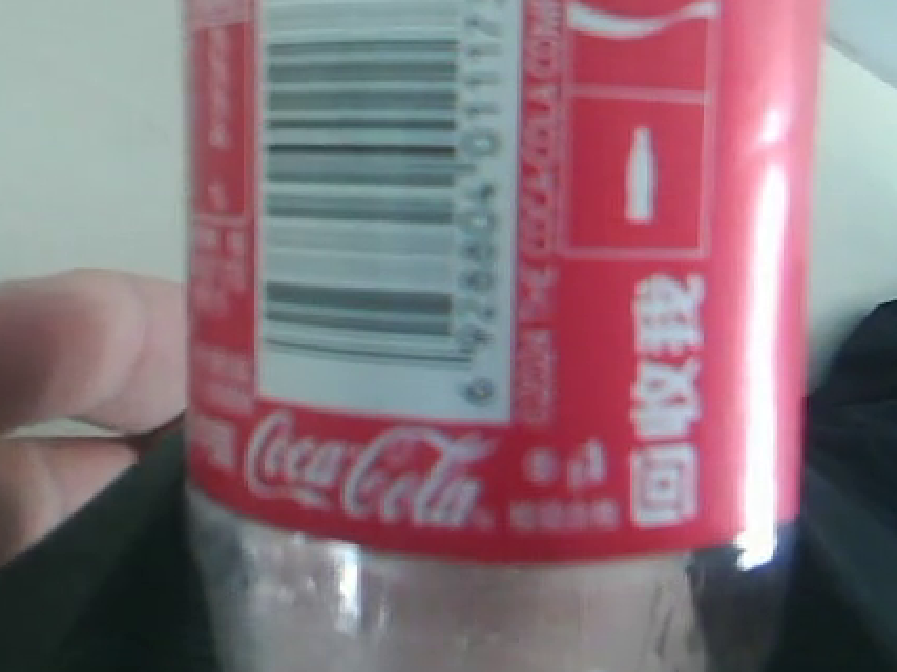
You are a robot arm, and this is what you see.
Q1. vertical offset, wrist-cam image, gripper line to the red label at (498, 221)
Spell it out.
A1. Five centimetres up

